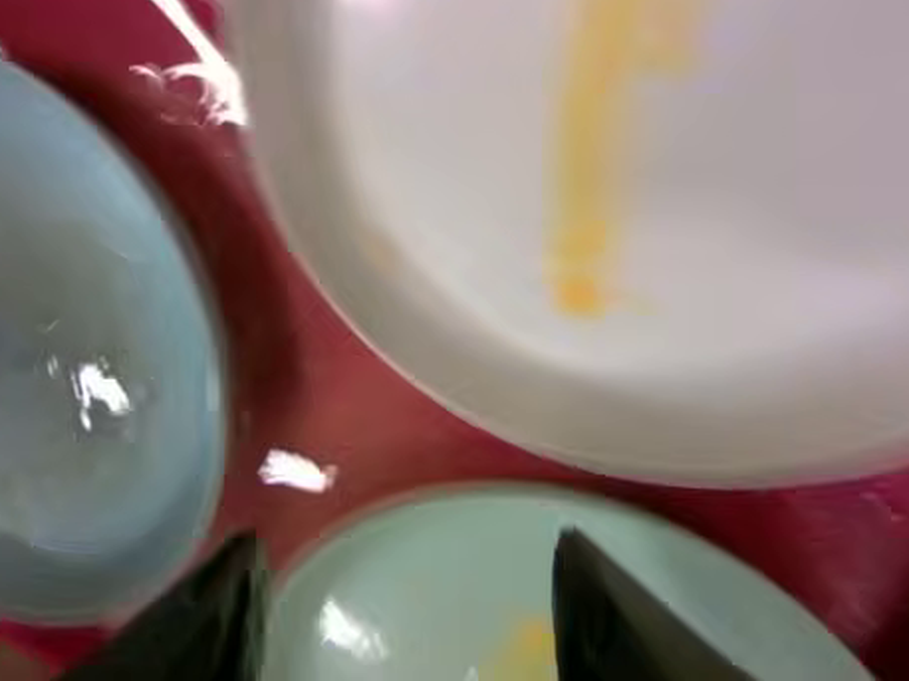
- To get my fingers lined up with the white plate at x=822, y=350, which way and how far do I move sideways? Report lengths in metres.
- For the fingers to line up with the white plate at x=822, y=350, the hand should shift 0.10 metres right.
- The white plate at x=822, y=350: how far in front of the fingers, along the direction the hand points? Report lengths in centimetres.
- The gripper's remaining advance to be level with the white plate at x=822, y=350 is 6 centimetres.
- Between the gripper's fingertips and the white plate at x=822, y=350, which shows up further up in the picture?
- In the picture, the white plate at x=822, y=350 appears further up.
